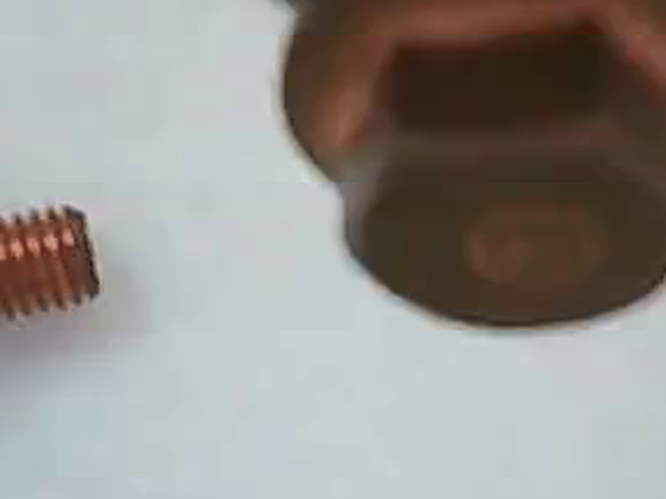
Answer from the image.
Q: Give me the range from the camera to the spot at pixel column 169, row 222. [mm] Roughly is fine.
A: I'd say 218 mm.
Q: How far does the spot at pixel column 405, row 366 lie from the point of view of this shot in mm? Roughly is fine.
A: 222 mm or so.
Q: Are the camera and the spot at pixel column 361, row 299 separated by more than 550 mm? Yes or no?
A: no
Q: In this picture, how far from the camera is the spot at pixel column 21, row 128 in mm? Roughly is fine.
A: 215 mm or so.
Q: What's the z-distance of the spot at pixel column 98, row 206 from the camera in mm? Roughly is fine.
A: It's about 218 mm away.
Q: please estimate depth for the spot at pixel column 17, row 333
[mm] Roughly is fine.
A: Somewhere near 225 mm.
